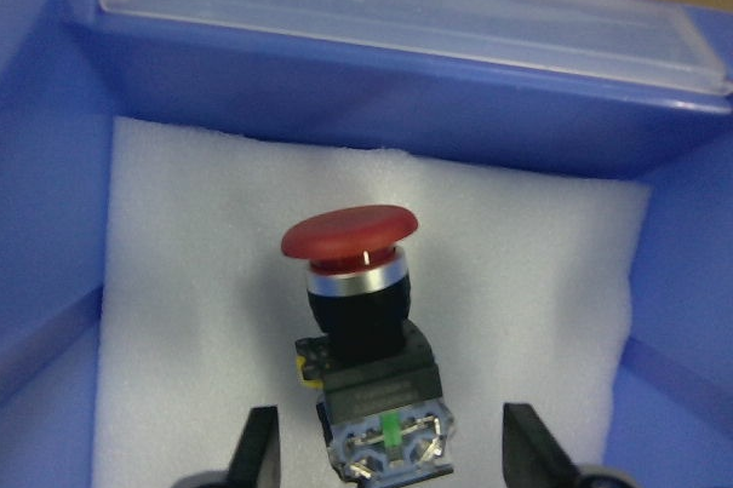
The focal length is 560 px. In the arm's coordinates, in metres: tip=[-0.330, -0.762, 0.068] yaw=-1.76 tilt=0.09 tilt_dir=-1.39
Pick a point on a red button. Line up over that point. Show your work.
Red button: pixel (343, 237)
Where the gripper would land: (389, 431)
Gap right in the image ≈ -0.012 m
Gap up in the image ≈ 0.056 m
Image right, in the arm's axes = (cos(yaw), sin(yaw)) = (cos(-1.76), sin(-1.76)) = (-0.188, -0.982)
Image up, in the arm's axes = (-sin(yaw), cos(yaw)) = (0.982, -0.188)
Move = gap right × image right + gap up × image up = -0.012 × (-0.188, -0.982) + 0.056 × (0.982, -0.188) = (0.057, 0.001) m
New position = tip + move = (-0.330, -0.762) + (0.057, 0.001) = (-0.273, -0.761) m
Length of the move = √(0.057² + 0.001²) = 0.057 m
Lined up before moving (within 0.02 m)? 0.057 ≥ 0.02, so no
